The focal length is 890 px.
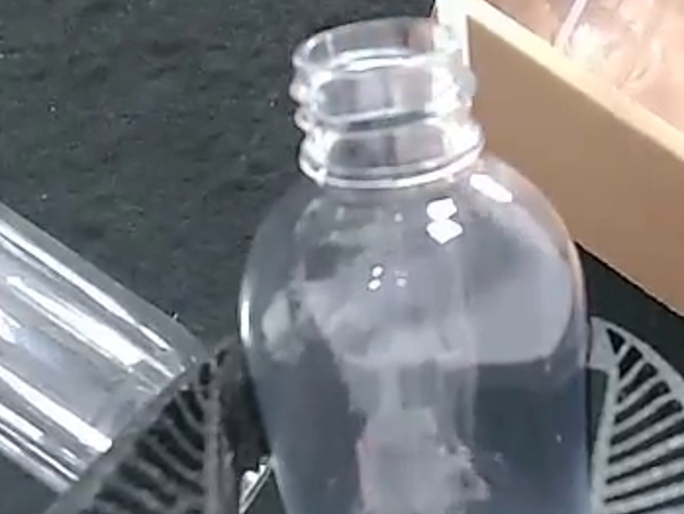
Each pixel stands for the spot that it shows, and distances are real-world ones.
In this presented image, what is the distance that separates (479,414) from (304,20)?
19.8 centimetres

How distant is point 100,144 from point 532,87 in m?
0.117

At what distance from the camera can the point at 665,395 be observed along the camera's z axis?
0.357 ft

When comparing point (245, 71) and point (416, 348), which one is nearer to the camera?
point (416, 348)

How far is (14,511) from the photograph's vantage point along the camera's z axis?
19.7 cm

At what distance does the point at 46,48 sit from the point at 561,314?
197 mm

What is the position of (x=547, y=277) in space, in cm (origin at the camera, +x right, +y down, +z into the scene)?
(2.6, 0.3, 11.2)

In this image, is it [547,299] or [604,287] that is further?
[604,287]

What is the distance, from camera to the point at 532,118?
240mm

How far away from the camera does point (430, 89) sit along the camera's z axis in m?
0.101

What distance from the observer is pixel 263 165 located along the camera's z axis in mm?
251

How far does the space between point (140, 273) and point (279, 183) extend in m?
0.046

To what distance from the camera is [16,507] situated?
0.197 meters

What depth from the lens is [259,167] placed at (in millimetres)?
250

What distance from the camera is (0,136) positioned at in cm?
24.4

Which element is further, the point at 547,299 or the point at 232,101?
the point at 232,101

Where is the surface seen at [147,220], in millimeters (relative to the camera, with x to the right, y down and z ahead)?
(-50, -10, 237)
